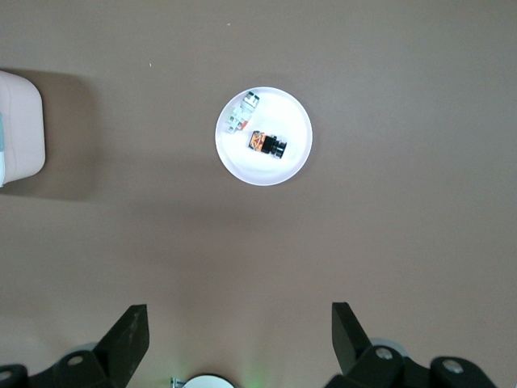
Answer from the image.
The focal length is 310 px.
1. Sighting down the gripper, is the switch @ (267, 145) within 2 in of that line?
No.
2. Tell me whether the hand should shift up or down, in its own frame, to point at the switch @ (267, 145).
up
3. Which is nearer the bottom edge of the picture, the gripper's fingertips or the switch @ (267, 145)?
The gripper's fingertips.
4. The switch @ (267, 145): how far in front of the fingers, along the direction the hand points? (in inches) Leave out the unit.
17.1
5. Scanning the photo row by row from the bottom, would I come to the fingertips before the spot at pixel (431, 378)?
No.
